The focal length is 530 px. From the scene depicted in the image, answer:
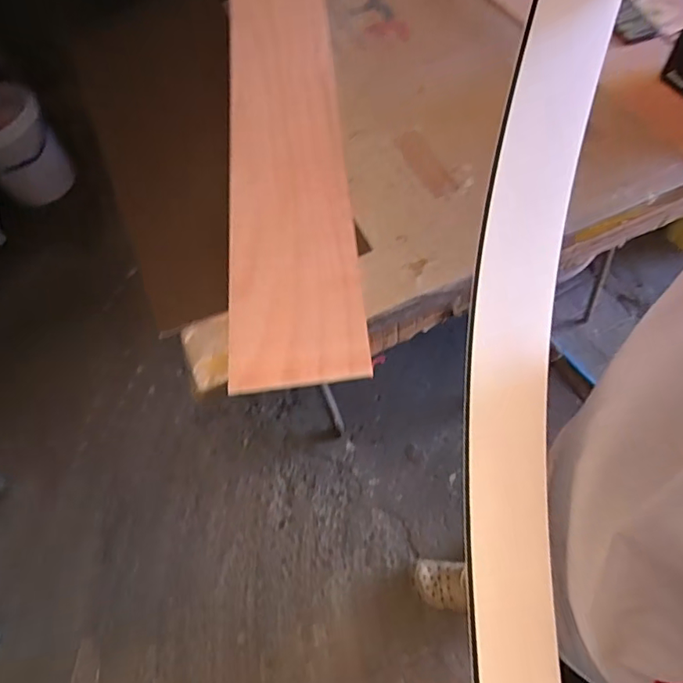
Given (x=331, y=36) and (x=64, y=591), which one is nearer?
(x=331, y=36)

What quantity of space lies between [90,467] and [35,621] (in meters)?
0.378

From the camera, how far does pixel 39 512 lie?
1424 mm

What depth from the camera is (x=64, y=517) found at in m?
1.436

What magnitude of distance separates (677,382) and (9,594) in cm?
152.4

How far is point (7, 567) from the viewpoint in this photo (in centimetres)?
134.7

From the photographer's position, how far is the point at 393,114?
0.986 metres

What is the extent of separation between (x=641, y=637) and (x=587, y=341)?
128.4cm

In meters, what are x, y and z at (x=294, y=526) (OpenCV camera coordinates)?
(-0.118, 0.474, 1.370)

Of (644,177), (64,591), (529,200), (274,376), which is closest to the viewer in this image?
(529,200)

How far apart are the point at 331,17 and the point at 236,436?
3.740 feet

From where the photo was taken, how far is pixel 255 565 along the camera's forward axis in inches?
52.63

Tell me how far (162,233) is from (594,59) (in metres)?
1.137

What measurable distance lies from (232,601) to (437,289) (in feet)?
3.210

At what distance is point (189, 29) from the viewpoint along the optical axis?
1046 millimetres

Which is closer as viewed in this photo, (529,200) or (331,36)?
(529,200)

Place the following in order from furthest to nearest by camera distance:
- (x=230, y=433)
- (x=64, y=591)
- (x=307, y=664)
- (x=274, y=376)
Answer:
(x=230, y=433) > (x=64, y=591) > (x=307, y=664) > (x=274, y=376)

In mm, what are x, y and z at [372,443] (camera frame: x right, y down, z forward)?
(89, 281, 1474)

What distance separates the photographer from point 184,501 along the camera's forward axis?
4.674 feet

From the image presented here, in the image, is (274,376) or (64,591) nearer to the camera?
(274,376)

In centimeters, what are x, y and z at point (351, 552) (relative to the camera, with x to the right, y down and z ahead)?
(2.7, 52.5, 132.5)

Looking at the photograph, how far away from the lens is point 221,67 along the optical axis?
1115 mm

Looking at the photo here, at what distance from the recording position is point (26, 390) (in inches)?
63.27
